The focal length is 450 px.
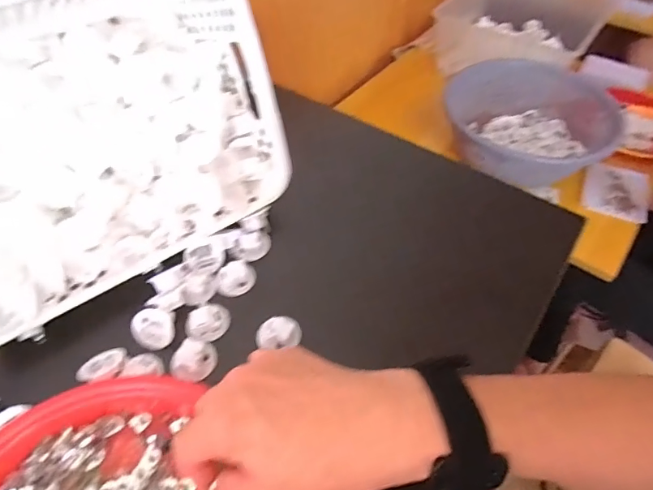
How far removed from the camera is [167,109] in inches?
15.17

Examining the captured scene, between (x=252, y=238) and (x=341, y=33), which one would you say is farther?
(x=341, y=33)

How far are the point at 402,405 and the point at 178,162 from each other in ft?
0.940

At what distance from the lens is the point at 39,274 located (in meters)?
0.339

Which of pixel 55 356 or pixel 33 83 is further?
pixel 55 356

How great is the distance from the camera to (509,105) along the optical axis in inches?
38.62

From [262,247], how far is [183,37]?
203 millimetres

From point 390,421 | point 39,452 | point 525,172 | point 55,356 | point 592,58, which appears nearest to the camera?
point 390,421

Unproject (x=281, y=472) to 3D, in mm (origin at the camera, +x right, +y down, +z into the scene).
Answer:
(-21, 105, 209)

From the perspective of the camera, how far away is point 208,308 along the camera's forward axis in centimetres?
36.9

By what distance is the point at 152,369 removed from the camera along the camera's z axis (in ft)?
1.116

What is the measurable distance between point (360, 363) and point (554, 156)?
0.622 metres

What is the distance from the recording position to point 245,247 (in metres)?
0.411

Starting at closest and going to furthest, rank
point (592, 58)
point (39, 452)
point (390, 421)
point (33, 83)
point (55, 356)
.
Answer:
1. point (390, 421)
2. point (39, 452)
3. point (33, 83)
4. point (55, 356)
5. point (592, 58)

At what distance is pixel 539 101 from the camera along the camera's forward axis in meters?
0.981

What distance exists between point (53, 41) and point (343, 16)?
0.896 meters

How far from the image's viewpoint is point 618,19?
4.385ft

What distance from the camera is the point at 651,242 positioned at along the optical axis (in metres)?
0.785

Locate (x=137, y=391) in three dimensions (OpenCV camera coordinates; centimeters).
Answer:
(-14.0, 10.8, 32.9)

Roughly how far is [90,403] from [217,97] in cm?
26.9

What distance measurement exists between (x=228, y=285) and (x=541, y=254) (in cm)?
28.2

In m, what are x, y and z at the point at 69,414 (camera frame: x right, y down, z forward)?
(-0.181, 0.119, 0.309)

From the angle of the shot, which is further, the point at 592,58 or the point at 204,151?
the point at 592,58
